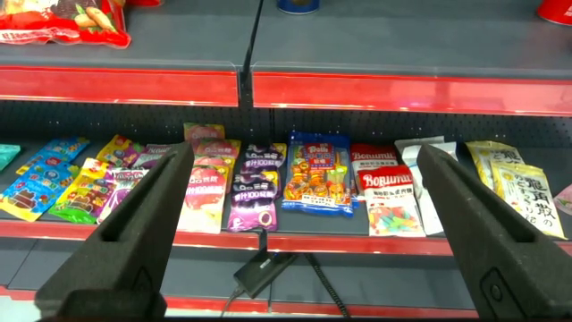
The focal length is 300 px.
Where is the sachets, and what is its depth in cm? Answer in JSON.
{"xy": [312, 174], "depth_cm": 70.9}
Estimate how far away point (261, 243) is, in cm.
65.7
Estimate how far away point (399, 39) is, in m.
0.388
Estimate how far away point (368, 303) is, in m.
0.921
